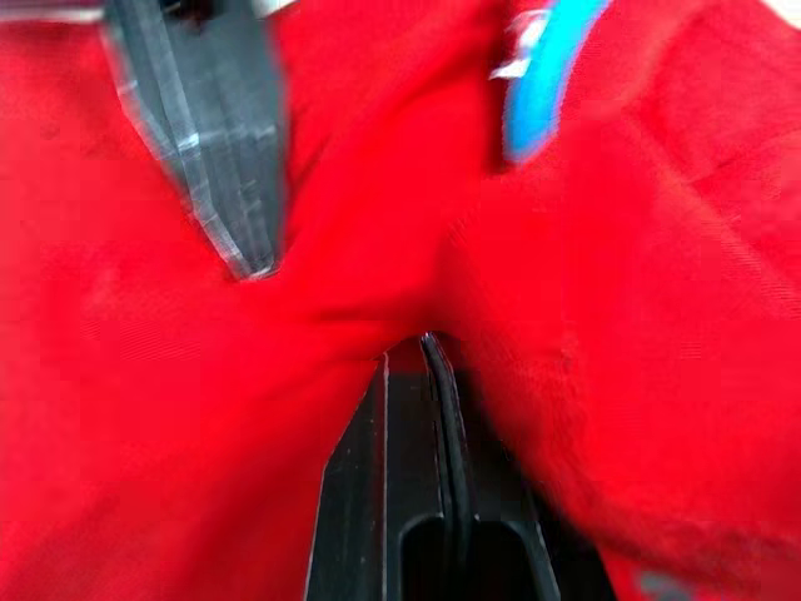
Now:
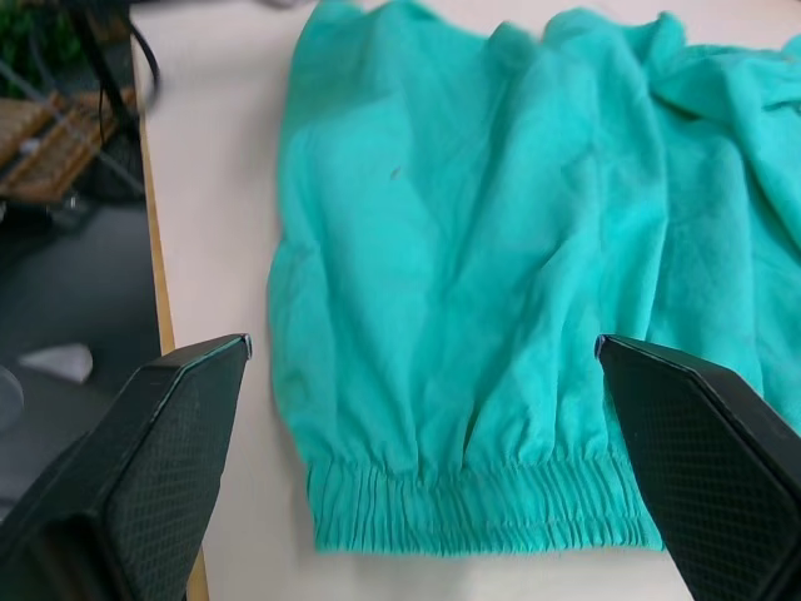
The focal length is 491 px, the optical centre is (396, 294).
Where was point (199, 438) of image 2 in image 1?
on the gripper
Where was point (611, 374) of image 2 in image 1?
on the gripper
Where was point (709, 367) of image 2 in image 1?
on the gripper
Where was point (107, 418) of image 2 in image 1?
on the gripper
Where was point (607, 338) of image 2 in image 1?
on the gripper
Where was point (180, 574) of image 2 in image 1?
on the gripper
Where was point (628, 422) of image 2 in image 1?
on the gripper
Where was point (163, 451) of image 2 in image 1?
on the gripper
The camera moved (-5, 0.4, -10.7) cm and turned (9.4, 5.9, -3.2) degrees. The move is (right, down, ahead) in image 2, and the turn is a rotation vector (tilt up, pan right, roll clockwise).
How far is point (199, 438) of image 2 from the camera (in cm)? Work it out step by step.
Same point in image 1: it moves with the camera, so can't triangulate
Estimated depth ≈ 7.6 cm
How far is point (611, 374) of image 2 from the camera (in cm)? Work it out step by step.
Same point in image 1: it moves with the camera, so can't triangulate
Estimated depth ≈ 9.9 cm
